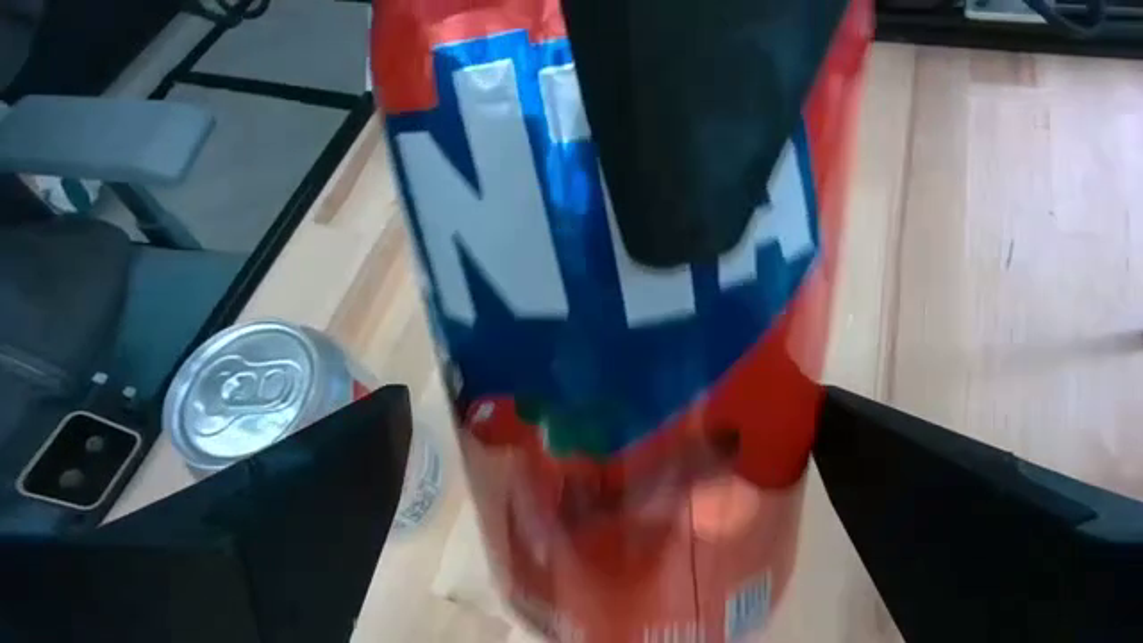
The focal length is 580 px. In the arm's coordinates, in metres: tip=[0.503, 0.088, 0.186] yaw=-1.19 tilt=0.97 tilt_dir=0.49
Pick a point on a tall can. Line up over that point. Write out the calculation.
Tall can: pixel (633, 372)
Going straight down, the gripper lands at: (623, 414)
Error right in the picture: about 0.003 m
Error up in the picture: about -0.016 m (measured parallel to the ground, though from here the point appears above the landing spot)
Picture right, in the arm's axes = (cos(yaw), sin(yaw)) = (cos(-1.19), sin(-1.19)) = (0.372, -0.928)
Picture up, in the arm's axes = (-sin(yaw), cos(yaw)) = (0.928, 0.372)
Move = error right * picture right + error up * picture up = 0.003 * (0.372, -0.928) + (-0.016) * (0.928, 0.372) = (-0.014, -0.009) m
Goal = tip + move = (0.503, 0.088) + (-0.014, -0.009) = (0.489, 0.079) m
Length of the move = sqrt((-0.014)^2 + (-0.009)^2) = 0.017 m
Lined up to begin with (within 0.02 m)? 0.017 < 0.02, so yes
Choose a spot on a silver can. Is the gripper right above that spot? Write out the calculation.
Silver can: pixel (268, 375)
Going straight down, the gripper lands at: (623, 414)
Error right in the picture: about -0.122 m
Error up in the picture: about 0.048 m
Picture right, in the arm's axes = (cos(yaw), sin(yaw)) = (cos(-1.19), sin(-1.19)) = (0.372, -0.928)
Picture up, in the arm's axes = (-sin(yaw), cos(yaw)) = (0.928, 0.372)
Move = error right * picture right + error up * picture up = -0.122 * (0.372, -0.928) + 0.048 * (0.928, 0.372) = (-0.001, 0.131) m
Goal = tip + move = (0.503, 0.088) + (-0.001, 0.131) = (0.502, 0.219) m
Length of the move = sqrt((-0.001)^2 + 0.131^2) = 0.131 m
Lined up (within 0.02 m)? 0.131 >= 0.02, so no
